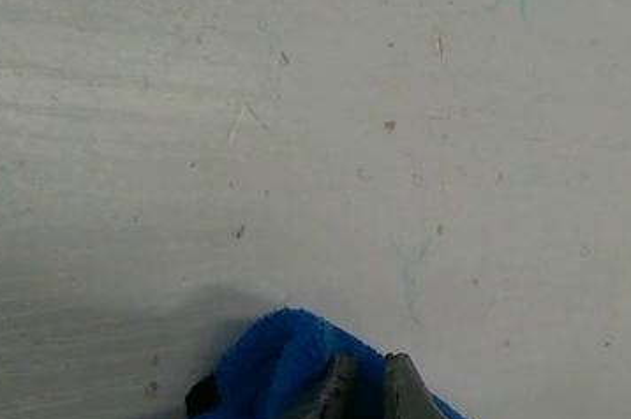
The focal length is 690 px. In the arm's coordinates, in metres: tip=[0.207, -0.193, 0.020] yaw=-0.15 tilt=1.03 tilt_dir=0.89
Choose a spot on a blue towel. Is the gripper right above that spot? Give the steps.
Blue towel: pixel (288, 344)
Going straight down, the gripper lands at: (324, 355)
Gap right in the image: about -0.019 m
Gap up in the image: about 0.006 m
Image right, in the arm's axes = (cos(yaw), sin(yaw)) = (cos(-0.15), sin(-0.15)) = (0.989, -0.149)
Image up, in the arm's axes = (-sin(yaw), cos(yaw)) = (0.149, 0.989)
Move = gap right * image right + gap up * image up = -0.019 * (0.989, -0.149) + 0.006 * (0.149, 0.989) = (-0.018, 0.009) m
Target = tip + move = (0.207, -0.193) + (-0.018, 0.009) = (0.189, -0.184) m
Distance to move = sqrt((-0.018)^2 + 0.009^2) = 0.02012 m
Lined up (within 0.02 m)? 0.02012 >= 0.02, so no
